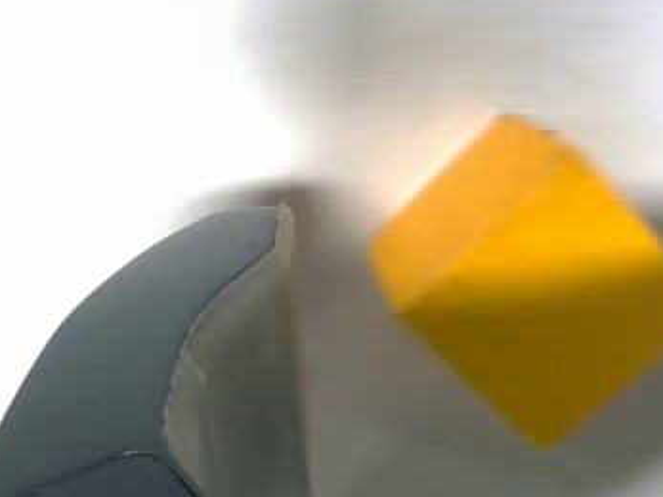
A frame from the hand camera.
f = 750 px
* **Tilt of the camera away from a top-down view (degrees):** 18
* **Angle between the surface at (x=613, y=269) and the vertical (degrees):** 89
